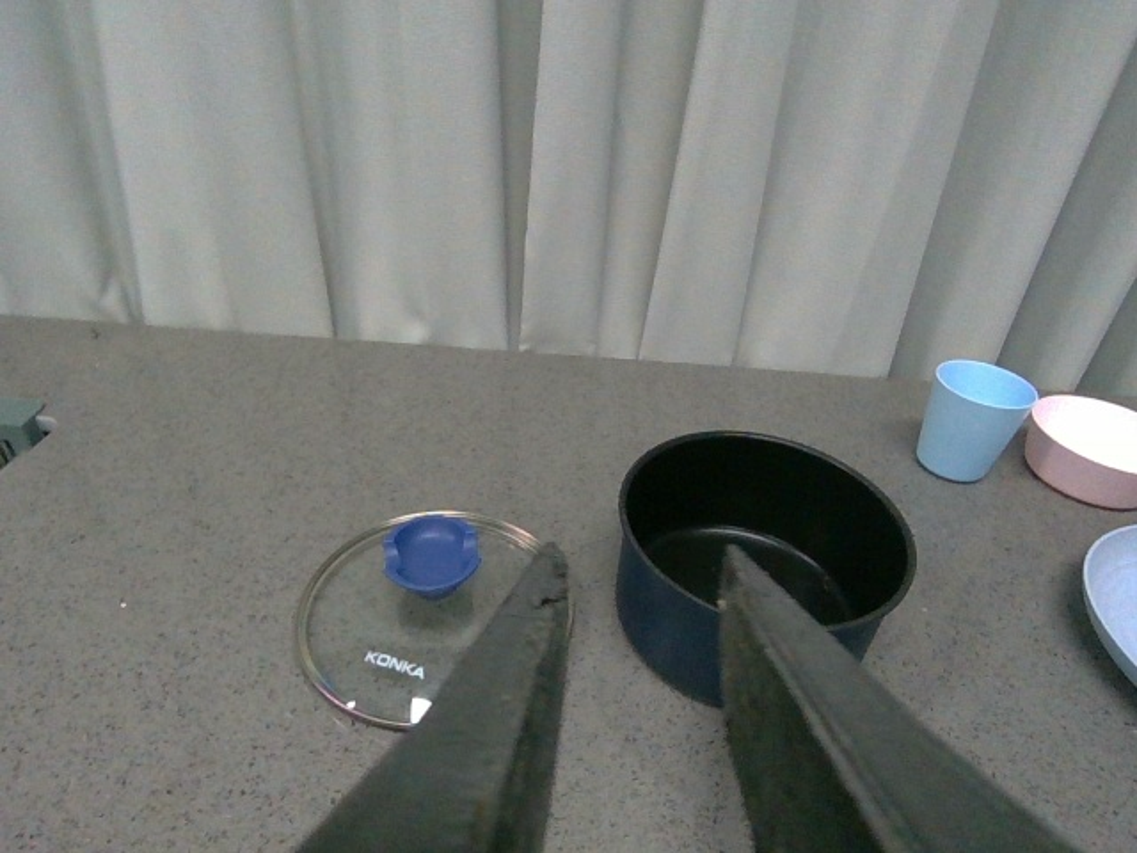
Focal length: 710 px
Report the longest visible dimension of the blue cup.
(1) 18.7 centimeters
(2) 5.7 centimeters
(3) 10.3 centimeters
3

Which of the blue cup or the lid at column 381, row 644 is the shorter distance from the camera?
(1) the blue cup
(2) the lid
2

